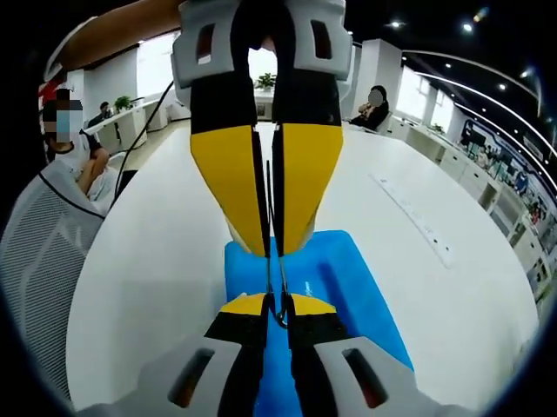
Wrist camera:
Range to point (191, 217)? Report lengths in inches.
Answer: Point (191, 217) appears at a camera distance of 9.9 in.
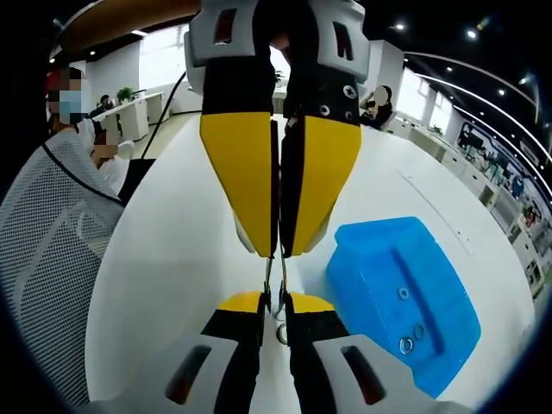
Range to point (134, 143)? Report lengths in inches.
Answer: Point (134, 143) appears at a camera distance of 90.3 in.
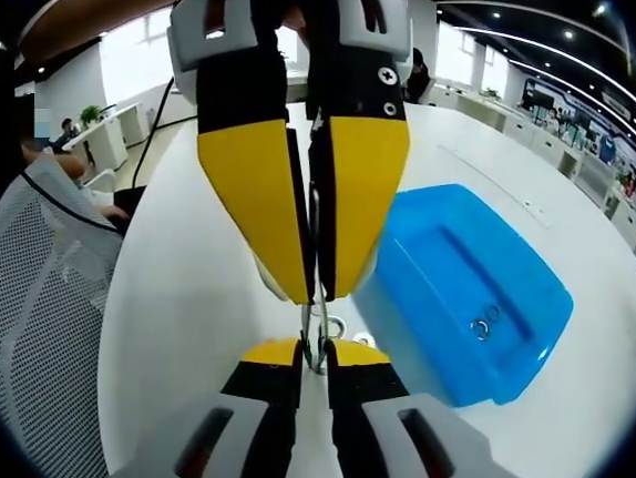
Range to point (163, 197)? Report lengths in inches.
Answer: Point (163, 197) appears at a camera distance of 11.0 in.
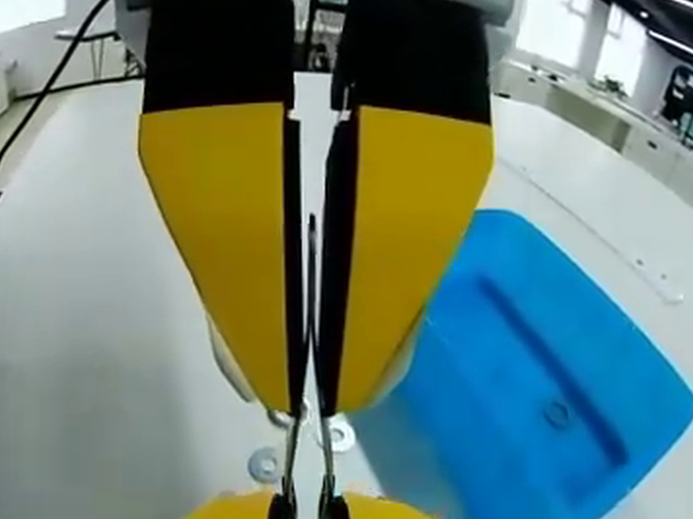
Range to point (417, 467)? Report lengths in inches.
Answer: Point (417, 467) appears at a camera distance of 6.1 in.
